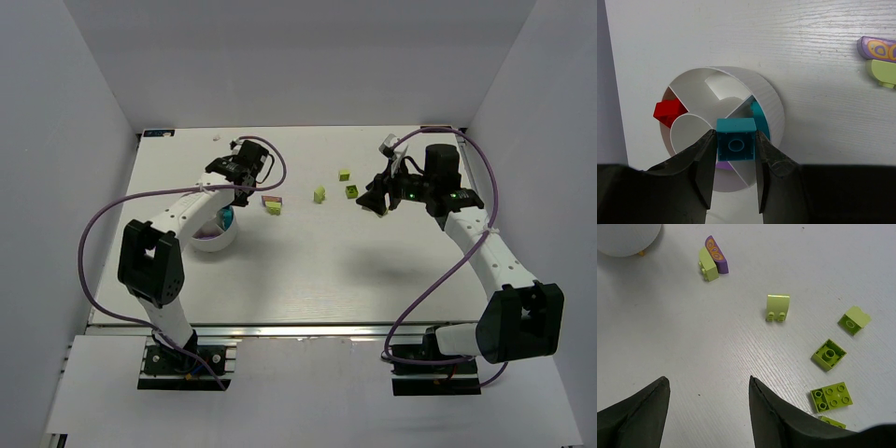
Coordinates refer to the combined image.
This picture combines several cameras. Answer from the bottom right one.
side-to-side offset of the lime bricks at pixel x=778, y=307 from fingertips

right 9.3 centimetres

How far ahead of the fingertips, along the gripper's axis, is the lime bricks at pixel x=778, y=307?

19.6 centimetres

